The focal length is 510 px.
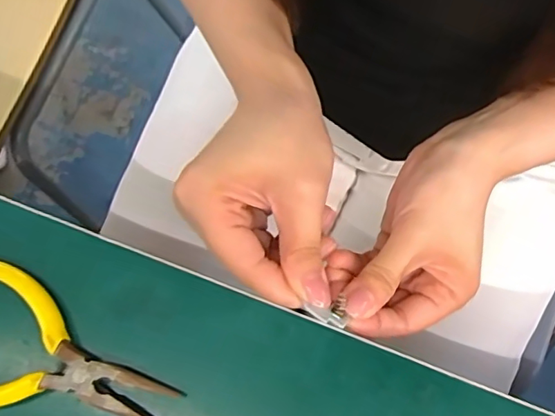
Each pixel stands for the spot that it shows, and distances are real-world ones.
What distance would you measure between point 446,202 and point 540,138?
72 millimetres

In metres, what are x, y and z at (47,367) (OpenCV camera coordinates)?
(-0.103, 0.076, 0.261)

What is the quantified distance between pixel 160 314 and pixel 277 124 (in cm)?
10.6

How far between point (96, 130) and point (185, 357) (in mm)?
1066

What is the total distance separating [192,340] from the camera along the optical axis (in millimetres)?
251

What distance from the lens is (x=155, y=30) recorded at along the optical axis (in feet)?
4.233

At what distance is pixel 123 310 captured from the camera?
260 millimetres

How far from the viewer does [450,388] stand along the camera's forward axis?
21.6 centimetres

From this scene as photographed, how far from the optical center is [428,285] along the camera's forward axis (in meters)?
0.265

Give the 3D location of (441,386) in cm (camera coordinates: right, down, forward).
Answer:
(7.5, 8.2, 21.7)

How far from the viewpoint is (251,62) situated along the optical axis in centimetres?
29.1

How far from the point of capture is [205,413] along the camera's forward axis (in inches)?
9.37

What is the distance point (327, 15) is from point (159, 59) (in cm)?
99.2

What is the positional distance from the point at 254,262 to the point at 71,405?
10.6cm

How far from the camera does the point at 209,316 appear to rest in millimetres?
254

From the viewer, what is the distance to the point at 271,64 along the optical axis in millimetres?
277

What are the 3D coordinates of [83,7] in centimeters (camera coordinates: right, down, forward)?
(-23.4, -25.0, 76.5)
